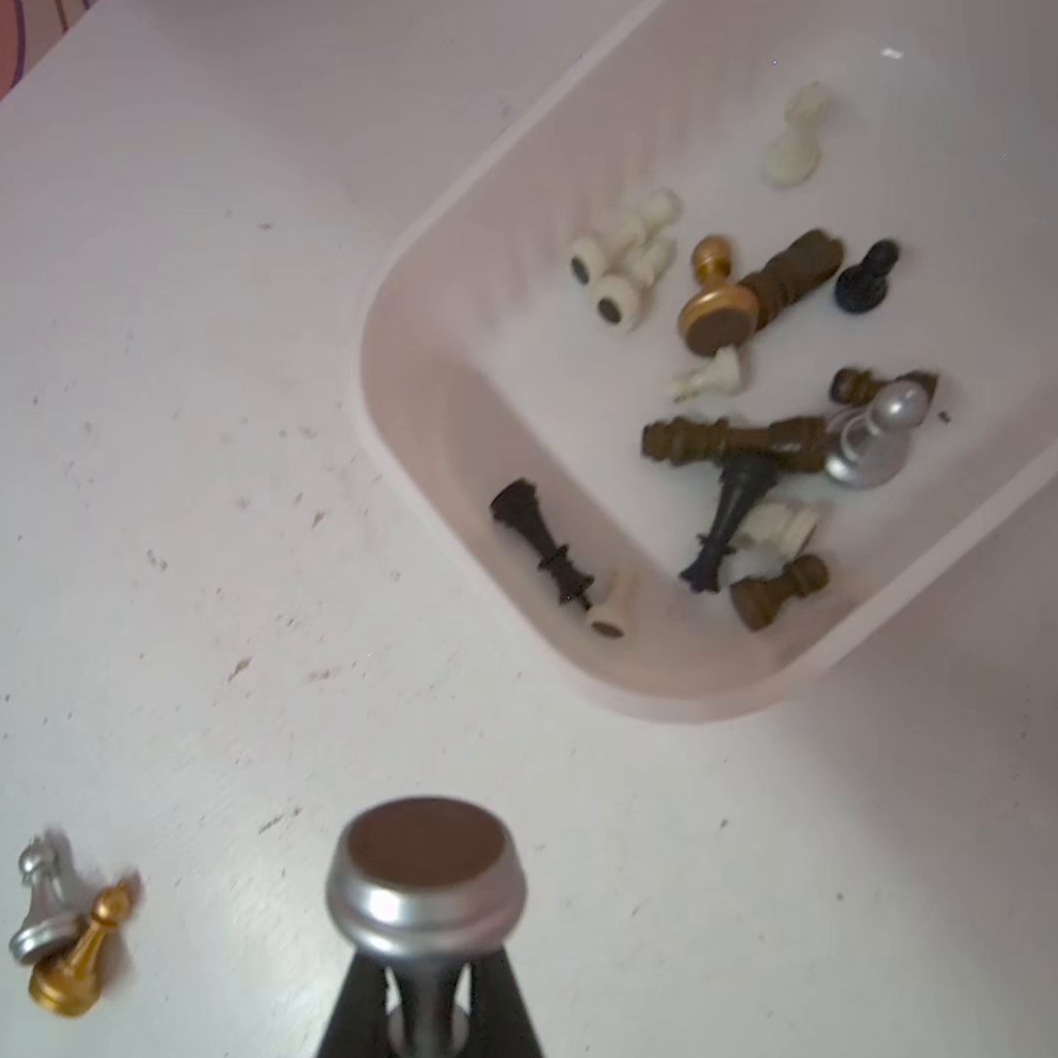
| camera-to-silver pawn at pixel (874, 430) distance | 21cm. |
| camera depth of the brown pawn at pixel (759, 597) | 21cm. |
